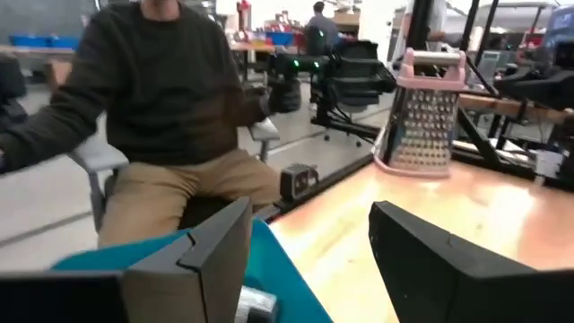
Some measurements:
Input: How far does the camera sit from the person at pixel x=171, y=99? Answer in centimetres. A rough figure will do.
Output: ~78 centimetres
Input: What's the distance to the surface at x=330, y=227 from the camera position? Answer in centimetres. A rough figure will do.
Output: ~42 centimetres
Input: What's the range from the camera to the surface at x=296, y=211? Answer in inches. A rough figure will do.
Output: ~18 inches
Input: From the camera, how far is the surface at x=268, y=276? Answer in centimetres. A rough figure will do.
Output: ~27 centimetres
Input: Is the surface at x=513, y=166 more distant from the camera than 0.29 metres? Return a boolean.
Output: true
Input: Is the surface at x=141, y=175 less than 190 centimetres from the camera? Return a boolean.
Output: true
